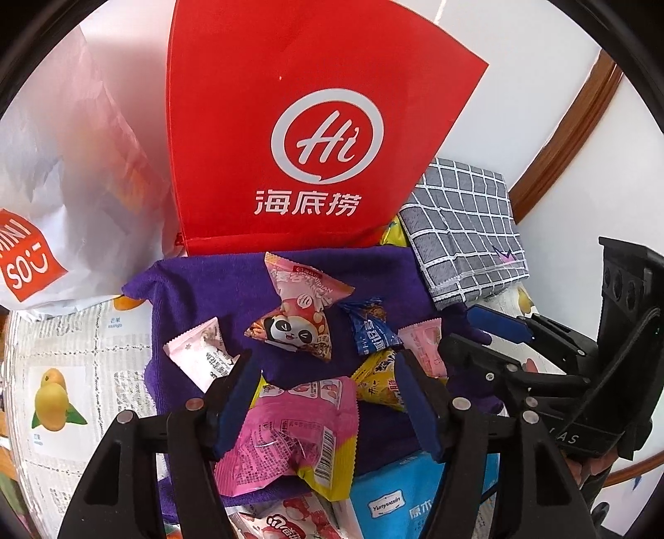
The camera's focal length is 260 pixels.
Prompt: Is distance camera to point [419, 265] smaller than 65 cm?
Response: yes

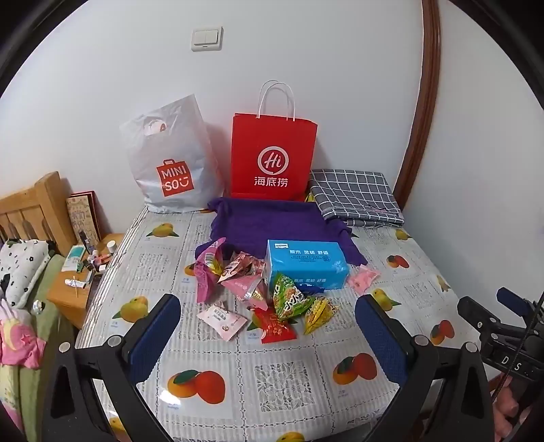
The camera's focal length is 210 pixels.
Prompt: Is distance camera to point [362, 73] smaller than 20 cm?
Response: no

